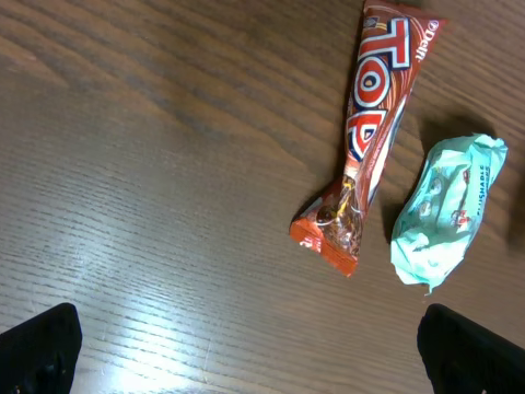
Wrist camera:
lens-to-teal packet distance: 24.3 cm
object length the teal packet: 11.3 cm
